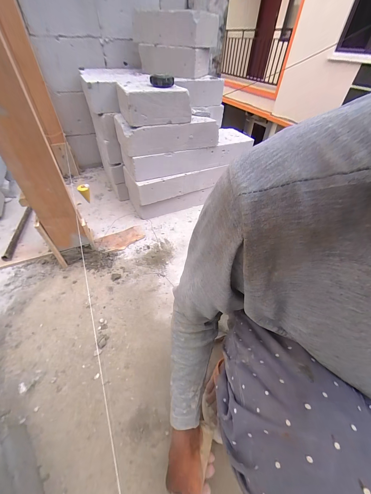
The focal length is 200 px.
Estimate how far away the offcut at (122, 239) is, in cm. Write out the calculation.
Edge pixels: (96, 247), (143, 231)
True span ≈ 21.8 cm
Span in the image = √((143 − 96)² + (247 − 231)²) = 50 px
Distance from the camera = focal length × true span / span in the image = 200 × 21.8 / 50 = 87.2 cm
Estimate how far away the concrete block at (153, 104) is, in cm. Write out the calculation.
Edge pixels: (118, 105), (189, 99)
True span ≈ 26.2 cm
Span in the image = √((189 − 118)² + (105 − 99)²) = 71 px
Distance from the camera = focal length × true span / span in the image = 200 × 26.2 / 71 = 73.8 cm
